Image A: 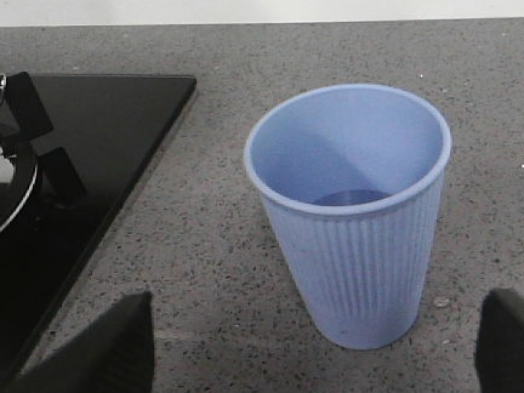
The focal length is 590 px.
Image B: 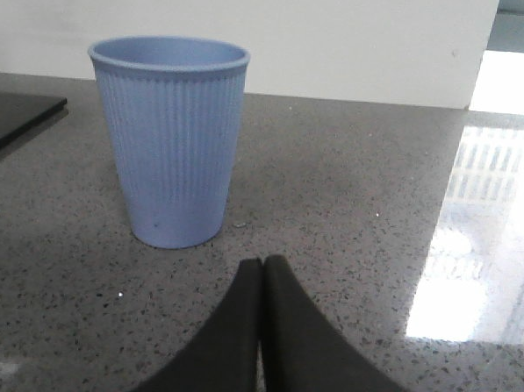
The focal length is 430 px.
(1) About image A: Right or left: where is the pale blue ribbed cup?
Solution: Right.
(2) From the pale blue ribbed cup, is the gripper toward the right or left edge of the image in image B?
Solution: Right.
